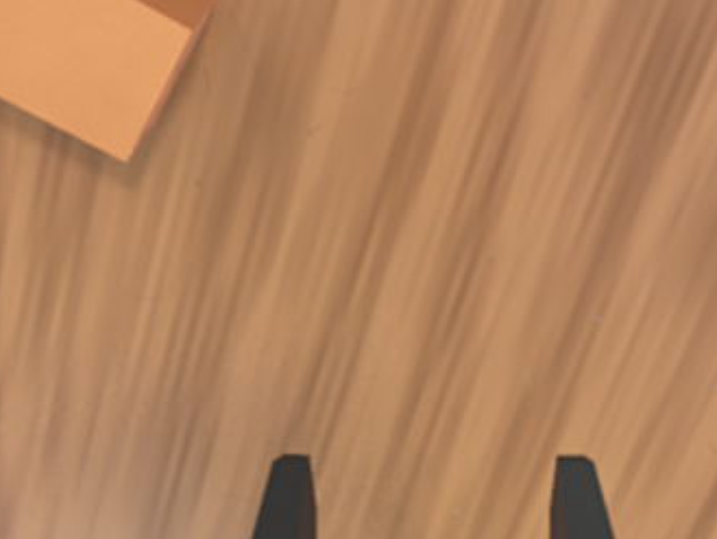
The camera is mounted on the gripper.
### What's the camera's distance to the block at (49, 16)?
0.211 metres.

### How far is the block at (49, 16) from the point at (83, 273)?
0.066 metres.

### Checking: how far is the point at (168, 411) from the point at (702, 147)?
0.129 metres.

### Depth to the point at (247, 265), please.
0.257 metres.

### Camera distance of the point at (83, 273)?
0.260 metres.

